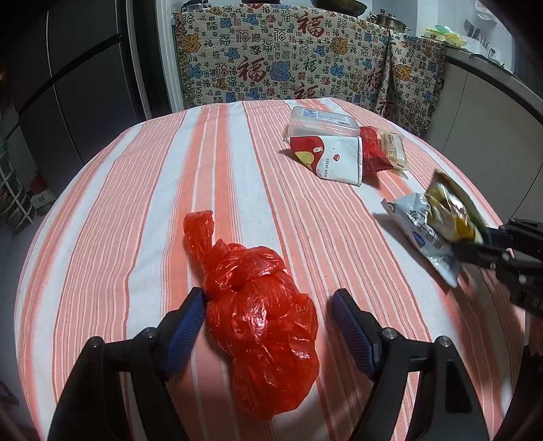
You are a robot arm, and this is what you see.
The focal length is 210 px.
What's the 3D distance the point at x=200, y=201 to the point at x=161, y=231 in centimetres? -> 4.5 centimeters
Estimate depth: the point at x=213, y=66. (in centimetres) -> 68.2 centimeters
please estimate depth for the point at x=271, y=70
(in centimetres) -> 72.7 centimeters
